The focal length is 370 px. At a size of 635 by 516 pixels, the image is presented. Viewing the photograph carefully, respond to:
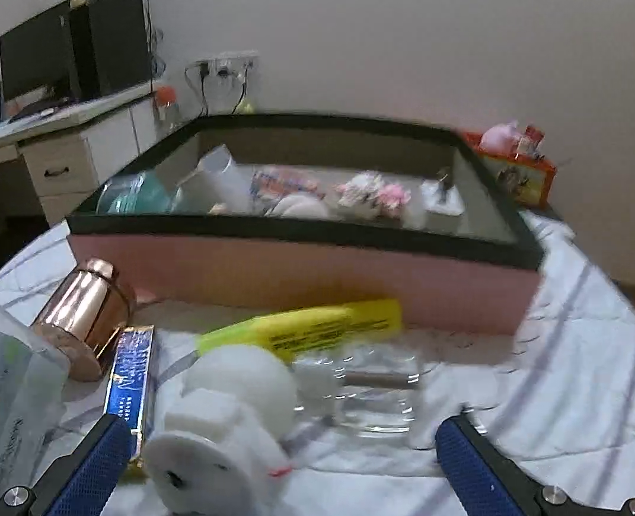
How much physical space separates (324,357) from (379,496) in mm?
64

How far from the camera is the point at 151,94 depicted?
44.70 inches

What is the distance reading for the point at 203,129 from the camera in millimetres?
368

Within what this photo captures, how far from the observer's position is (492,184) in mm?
242

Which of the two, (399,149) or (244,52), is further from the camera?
(244,52)

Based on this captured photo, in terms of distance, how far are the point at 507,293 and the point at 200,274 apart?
0.543ft

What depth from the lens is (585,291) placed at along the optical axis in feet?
0.74

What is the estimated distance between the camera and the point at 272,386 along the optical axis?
0.402 ft

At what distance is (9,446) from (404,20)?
1.35m

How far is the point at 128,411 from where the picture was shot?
12.8cm

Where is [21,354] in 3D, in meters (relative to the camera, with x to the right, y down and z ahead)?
(-0.105, 0.030, 0.096)

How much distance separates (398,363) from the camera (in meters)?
0.16

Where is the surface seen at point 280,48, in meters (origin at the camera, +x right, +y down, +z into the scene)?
(-0.108, -0.745, 1.138)

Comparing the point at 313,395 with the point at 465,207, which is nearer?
the point at 313,395

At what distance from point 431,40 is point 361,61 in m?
0.26

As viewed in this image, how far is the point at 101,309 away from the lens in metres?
0.16

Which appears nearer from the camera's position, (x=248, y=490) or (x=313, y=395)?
(x=248, y=490)

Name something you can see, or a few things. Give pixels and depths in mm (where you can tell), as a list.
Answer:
- pink box [289, 271]: 185 mm
- yellow highlighter [307, 324]: 167 mm
- case [5, 384]: 89 mm
- glass bottle [372, 395]
- copper cup [82, 318]: 148 mm
- white ball [248, 378]: 119 mm
